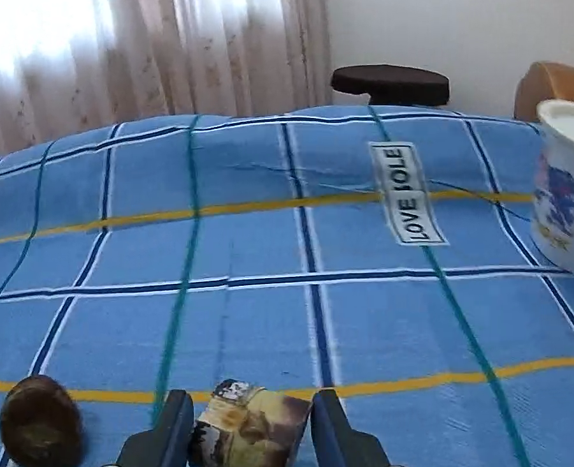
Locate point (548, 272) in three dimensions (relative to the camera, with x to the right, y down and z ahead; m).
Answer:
(0.177, 0.017, 0.220)

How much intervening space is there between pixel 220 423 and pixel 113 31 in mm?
1404

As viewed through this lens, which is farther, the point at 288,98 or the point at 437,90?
the point at 288,98

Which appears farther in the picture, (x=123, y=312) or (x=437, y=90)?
(x=437, y=90)

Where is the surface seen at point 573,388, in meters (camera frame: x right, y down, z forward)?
(0.142, 0.066, 0.141)

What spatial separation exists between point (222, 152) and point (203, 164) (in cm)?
1.7

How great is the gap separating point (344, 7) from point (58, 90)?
1.77 metres

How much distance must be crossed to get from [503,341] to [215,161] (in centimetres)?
23.4

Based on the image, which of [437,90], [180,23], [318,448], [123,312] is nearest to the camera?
[318,448]

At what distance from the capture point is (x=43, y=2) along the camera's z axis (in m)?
0.88

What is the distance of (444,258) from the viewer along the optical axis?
236mm

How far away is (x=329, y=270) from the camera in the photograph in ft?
0.75

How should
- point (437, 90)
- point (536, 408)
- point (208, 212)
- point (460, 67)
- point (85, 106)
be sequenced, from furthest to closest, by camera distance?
point (460, 67), point (437, 90), point (85, 106), point (208, 212), point (536, 408)

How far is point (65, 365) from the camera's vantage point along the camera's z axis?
6.89 inches

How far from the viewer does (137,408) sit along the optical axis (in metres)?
0.15

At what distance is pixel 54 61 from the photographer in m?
0.98

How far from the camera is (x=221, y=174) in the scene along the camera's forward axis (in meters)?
0.29

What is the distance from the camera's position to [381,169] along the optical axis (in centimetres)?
28.3

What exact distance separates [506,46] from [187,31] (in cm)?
168.8

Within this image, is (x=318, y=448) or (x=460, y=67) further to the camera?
(x=460, y=67)

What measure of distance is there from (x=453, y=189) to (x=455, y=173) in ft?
0.04

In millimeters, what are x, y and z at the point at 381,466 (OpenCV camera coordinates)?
(23, 52, 77)

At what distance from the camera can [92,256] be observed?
0.854 ft
